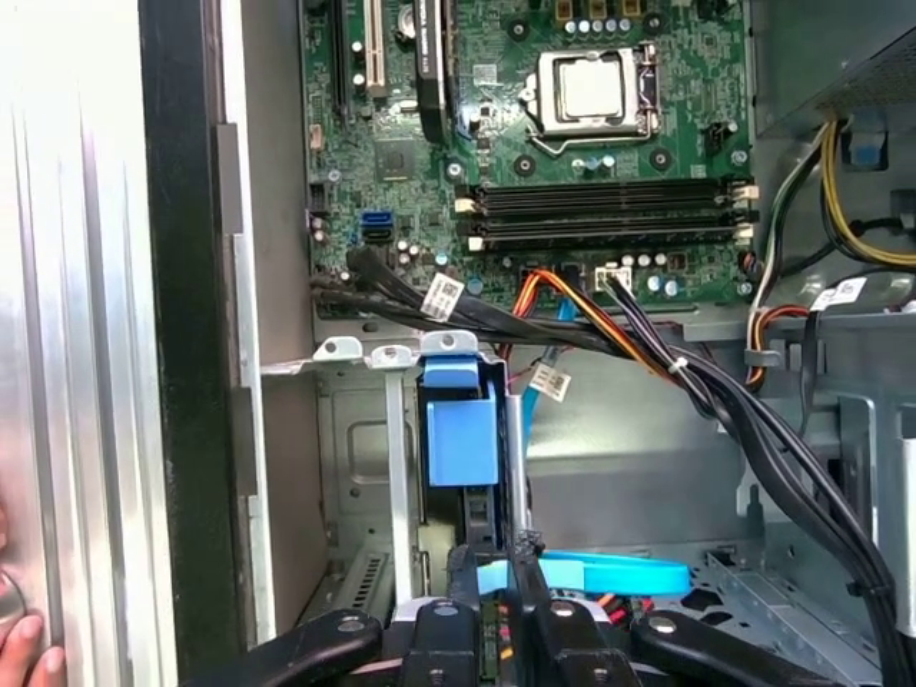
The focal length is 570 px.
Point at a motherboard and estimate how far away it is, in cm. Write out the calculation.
Pixel: (494, 139)
Edges: (308, 154), (750, 154)
Apparent size = 750 − 308 = 442 px
True size ≈ 24.4 cm
Depth = focal length × true size ÷ apparent size = 570 × 24.4 ÷ 442 = 31.5 cm
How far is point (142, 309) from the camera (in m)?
0.33
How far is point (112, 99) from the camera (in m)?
0.33
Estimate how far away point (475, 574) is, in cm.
14.3
